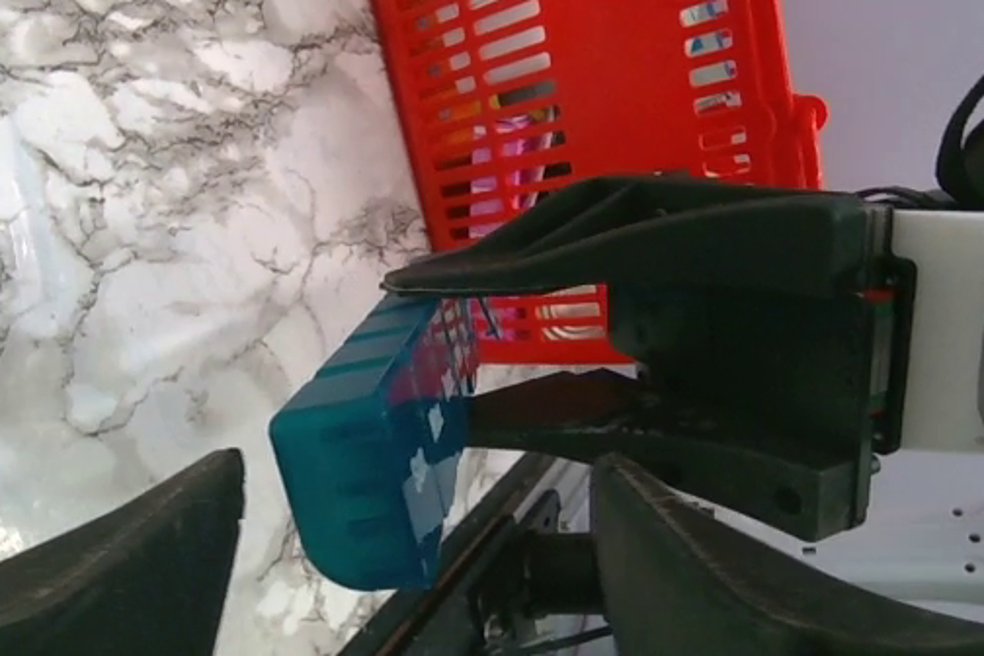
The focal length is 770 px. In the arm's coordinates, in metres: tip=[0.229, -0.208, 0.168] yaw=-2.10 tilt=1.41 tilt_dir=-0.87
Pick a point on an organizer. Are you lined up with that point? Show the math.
Organizer: pixel (573, 40)
Going straight down, the gripper lands at: (413, 468)
Offset right in the image ≈ 0.221 m
Offset up in the image ≈ 0.287 m
Image right, in the arm's axes = (cos(yaw), sin(yaw)) = (cos(-2.10), sin(-2.10)) = (-0.505, -0.863)
Image up, in the arm's axes = (-sin(yaw), cos(yaw)) = (0.863, -0.505)
Move = offset right · image right + offset up · image up = 0.221 · (-0.505, -0.863) + 0.287 · (0.863, -0.505) = (0.136, -0.336) m
New position = tip + move = (0.229, -0.208) + (0.136, -0.336) = (0.365, -0.544) m
Length of the move = √(0.136² + (-0.336)²) = 0.362 m
Lined up (within 0.02 m)? 0.362 ≥ 0.02, so no
